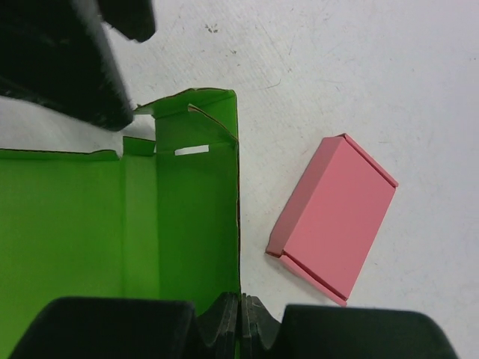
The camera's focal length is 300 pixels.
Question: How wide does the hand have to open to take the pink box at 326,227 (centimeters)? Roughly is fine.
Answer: 8

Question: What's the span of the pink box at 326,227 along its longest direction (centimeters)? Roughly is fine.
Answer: 12

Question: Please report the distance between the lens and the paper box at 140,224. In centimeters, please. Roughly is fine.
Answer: 19

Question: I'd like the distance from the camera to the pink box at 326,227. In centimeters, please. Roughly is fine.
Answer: 23

